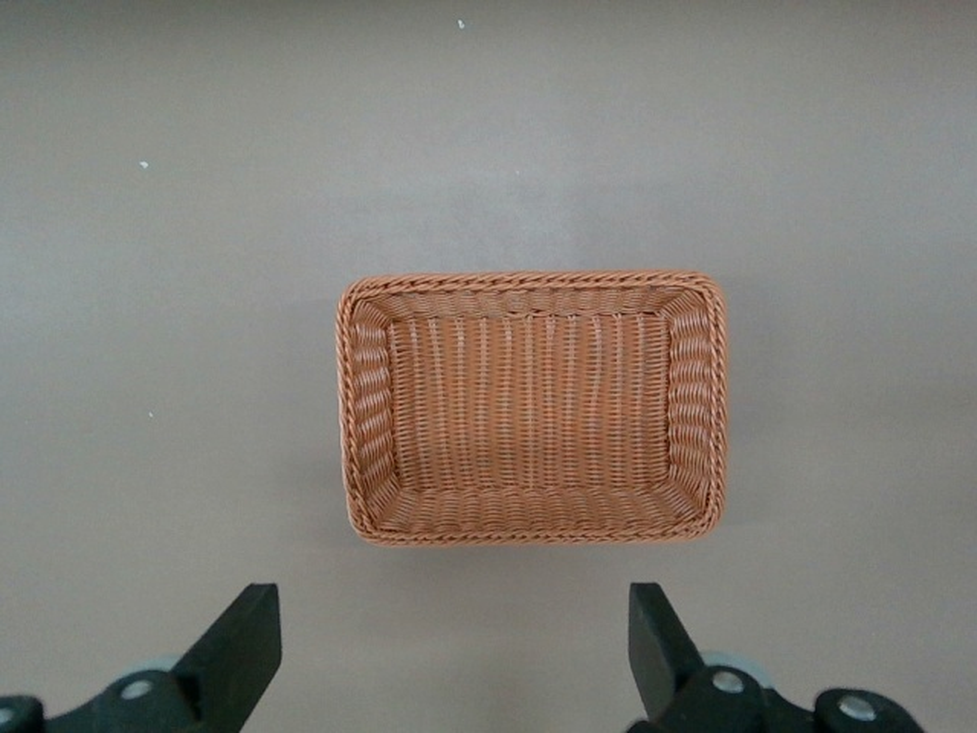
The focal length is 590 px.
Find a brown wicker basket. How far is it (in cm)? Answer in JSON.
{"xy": [521, 405], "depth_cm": 58.5}
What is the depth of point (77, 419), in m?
0.59
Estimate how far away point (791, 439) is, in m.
0.59
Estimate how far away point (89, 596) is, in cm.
61.1
